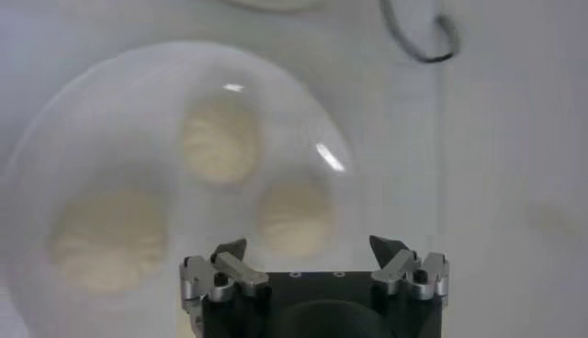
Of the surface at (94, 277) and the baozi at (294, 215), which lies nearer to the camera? The surface at (94, 277)
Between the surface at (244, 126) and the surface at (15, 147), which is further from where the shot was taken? The surface at (244, 126)
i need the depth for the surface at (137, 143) 0.261 m
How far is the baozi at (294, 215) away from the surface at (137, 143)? 0.167 m
